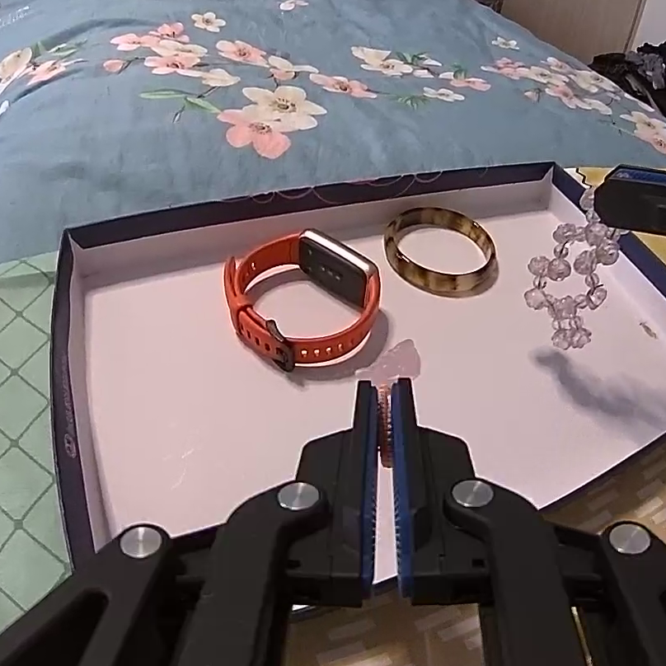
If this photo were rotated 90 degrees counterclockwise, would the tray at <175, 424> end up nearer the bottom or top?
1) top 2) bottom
2
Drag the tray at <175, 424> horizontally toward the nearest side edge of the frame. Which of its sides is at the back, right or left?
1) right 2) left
1
